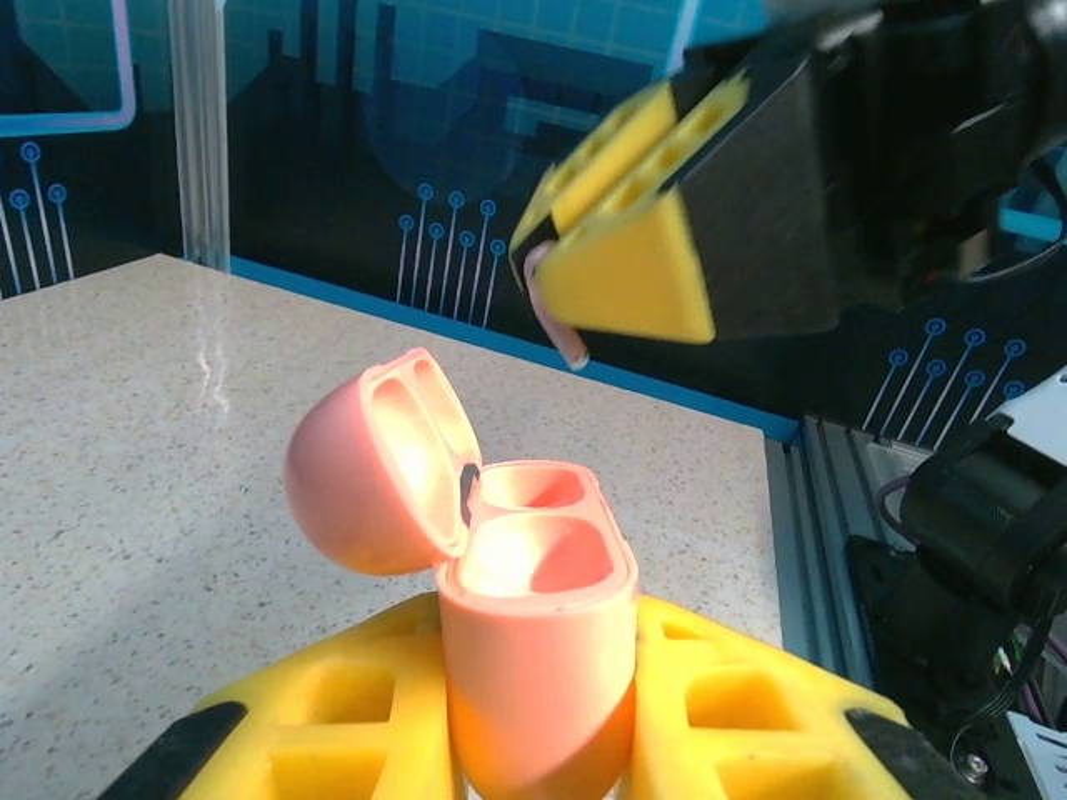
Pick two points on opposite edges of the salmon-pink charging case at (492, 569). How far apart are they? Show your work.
Actual size ≈ 4.8 cm
Opposite edges: (362, 374), (622, 765)
Size in pixels = √((622 - 362)² + (765 - 374)²) = 470 px
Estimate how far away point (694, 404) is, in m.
0.703
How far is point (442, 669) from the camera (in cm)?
7.0
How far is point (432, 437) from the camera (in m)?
0.079
